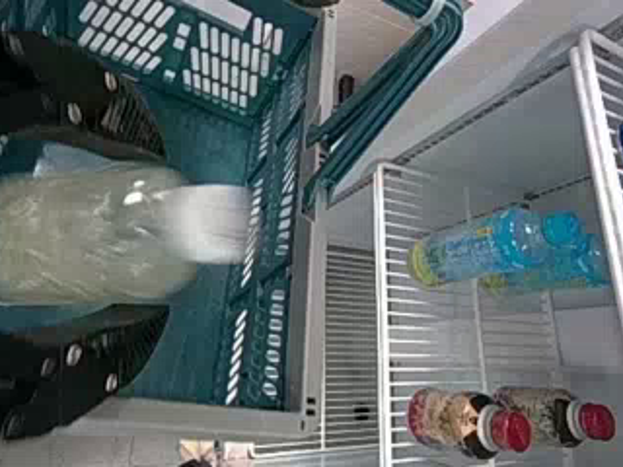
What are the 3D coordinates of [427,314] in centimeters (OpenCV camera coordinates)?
(16.6, 11.6, 60.9)

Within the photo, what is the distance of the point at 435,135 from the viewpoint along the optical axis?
1.740 ft

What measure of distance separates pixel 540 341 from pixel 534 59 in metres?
0.467

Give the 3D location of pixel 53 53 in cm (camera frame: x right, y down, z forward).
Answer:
(-7.3, -5.1, 11.7)

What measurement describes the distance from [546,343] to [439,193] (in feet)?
0.978

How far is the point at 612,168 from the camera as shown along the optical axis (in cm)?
30.5

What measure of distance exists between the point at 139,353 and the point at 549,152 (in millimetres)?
580

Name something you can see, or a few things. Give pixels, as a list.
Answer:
- teal basket (314, 322)
- white-capped bottle (78, 234)

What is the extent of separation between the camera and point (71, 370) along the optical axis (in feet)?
0.403

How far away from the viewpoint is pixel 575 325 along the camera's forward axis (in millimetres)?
652

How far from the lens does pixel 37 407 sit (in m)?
0.113

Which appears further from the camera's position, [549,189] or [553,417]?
[549,189]

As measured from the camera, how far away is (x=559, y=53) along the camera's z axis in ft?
1.262

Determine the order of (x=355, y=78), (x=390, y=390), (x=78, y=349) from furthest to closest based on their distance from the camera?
(x=355, y=78) > (x=390, y=390) > (x=78, y=349)

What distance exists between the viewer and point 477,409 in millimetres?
436

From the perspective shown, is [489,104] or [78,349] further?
[489,104]

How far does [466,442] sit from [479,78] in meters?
0.370

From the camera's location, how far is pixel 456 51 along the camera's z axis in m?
0.396
